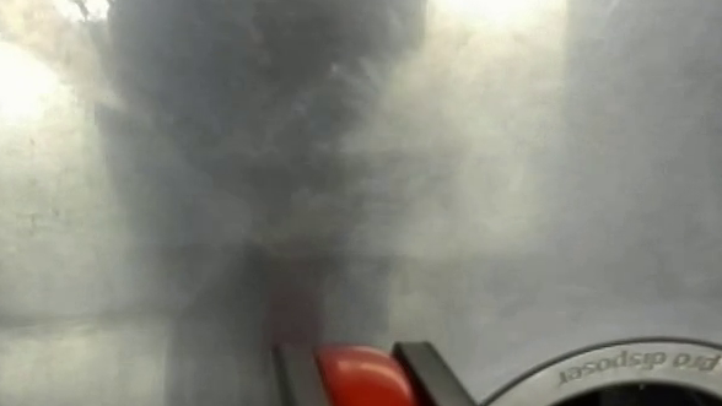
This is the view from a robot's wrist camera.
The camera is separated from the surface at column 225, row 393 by 23.1cm.
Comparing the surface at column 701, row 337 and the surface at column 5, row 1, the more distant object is the surface at column 701, row 337.
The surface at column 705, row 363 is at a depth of 24.9cm.
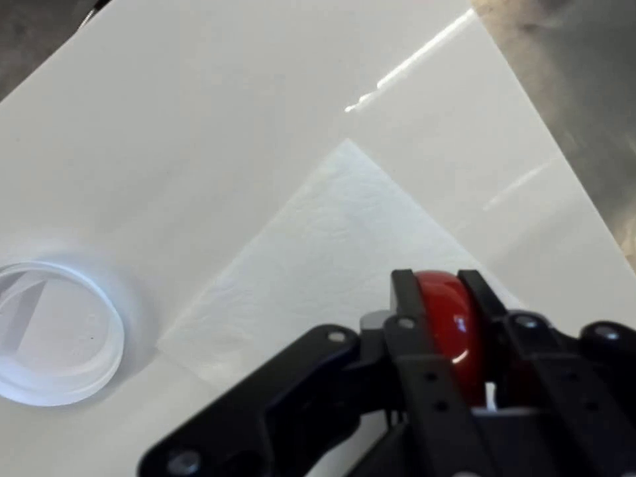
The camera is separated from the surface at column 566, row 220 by 30.4cm.
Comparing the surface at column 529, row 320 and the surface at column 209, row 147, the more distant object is the surface at column 209, row 147.
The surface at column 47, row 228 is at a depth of 29.5cm.
